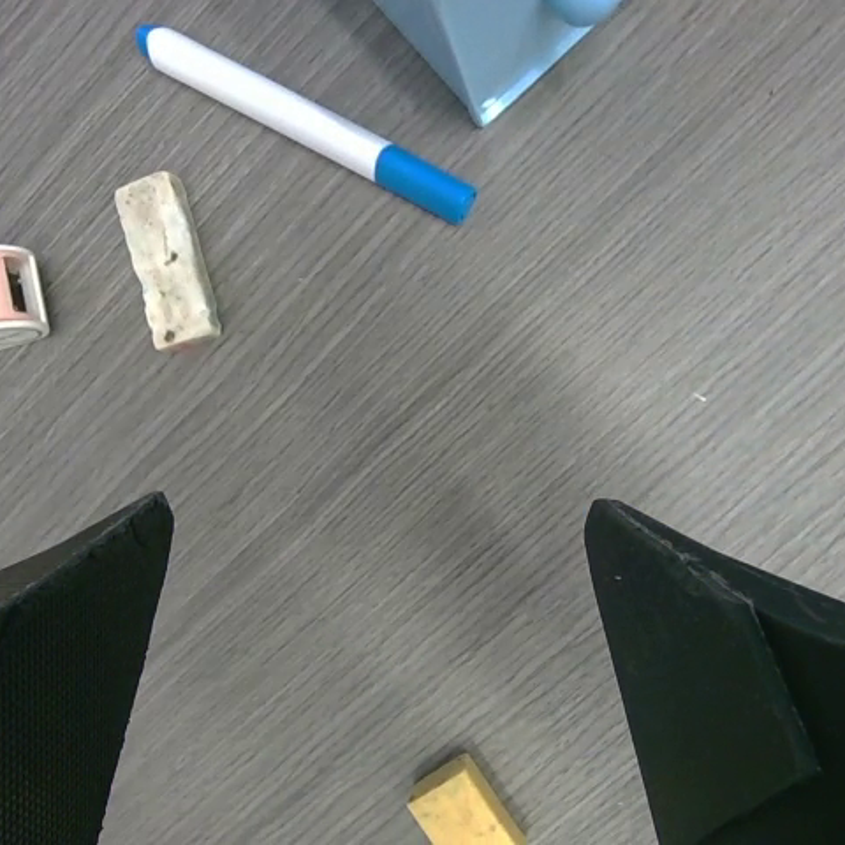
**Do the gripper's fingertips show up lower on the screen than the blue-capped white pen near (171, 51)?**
Yes

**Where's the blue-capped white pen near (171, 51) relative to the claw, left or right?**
Left

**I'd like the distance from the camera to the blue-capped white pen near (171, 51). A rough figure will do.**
~22 cm

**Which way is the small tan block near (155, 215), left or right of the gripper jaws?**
Left

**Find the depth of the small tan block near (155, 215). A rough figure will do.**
~22 cm

